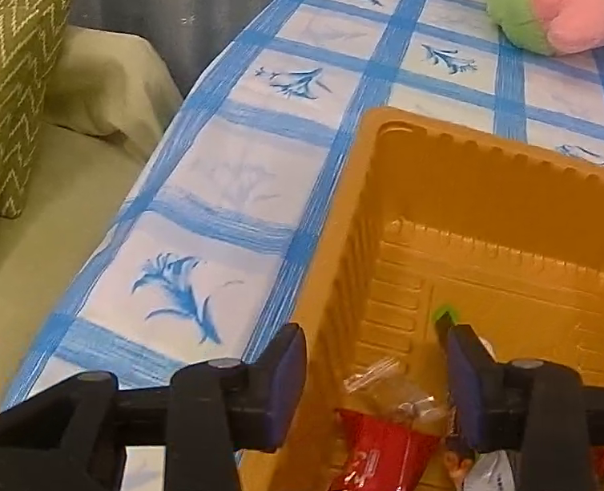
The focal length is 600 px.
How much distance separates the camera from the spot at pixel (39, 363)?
around 28.6 centimeters

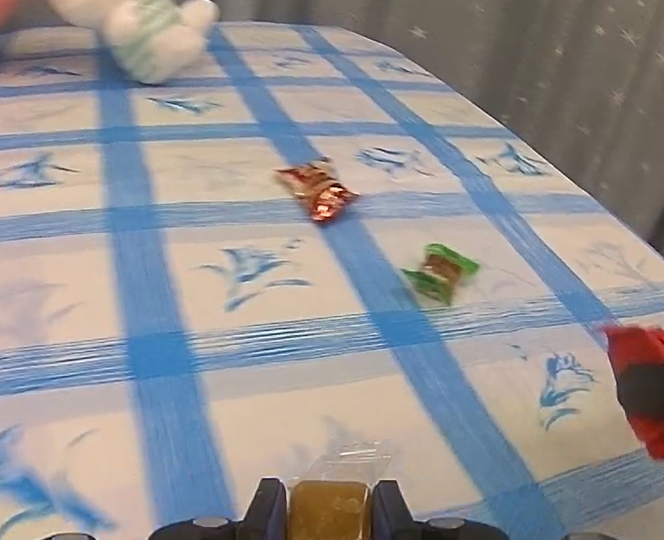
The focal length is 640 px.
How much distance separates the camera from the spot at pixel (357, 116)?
around 51.5 centimeters

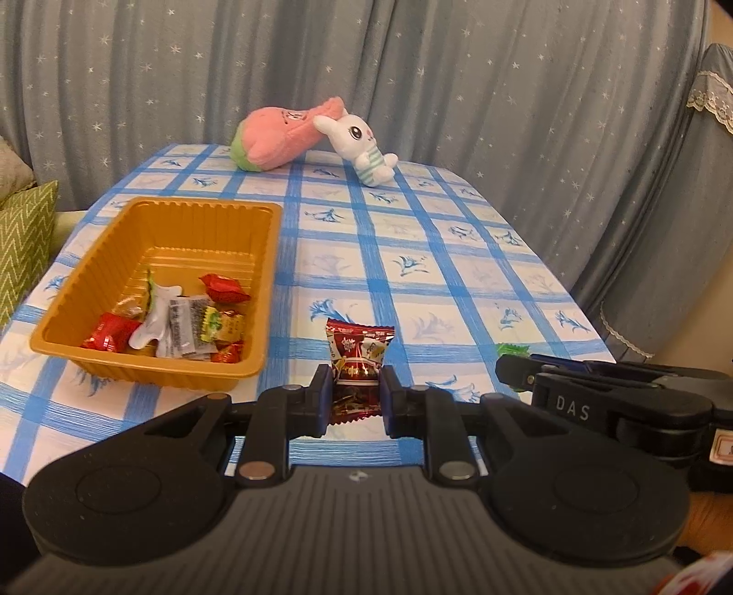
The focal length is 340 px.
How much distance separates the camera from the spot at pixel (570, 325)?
around 43.8 centimeters

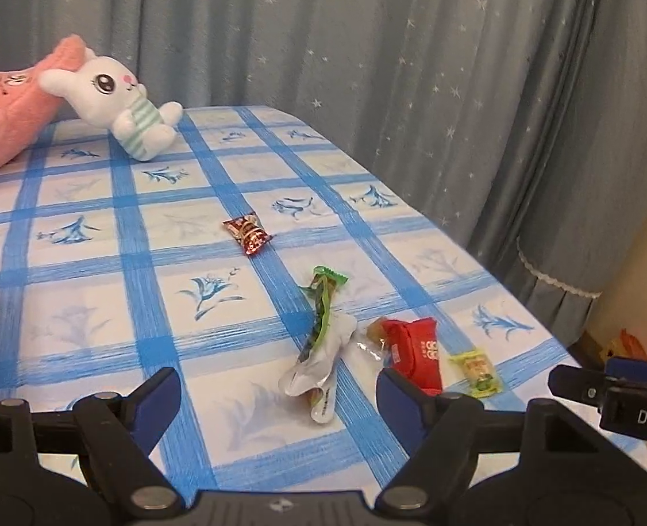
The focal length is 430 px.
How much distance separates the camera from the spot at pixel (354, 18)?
around 79.3 centimeters

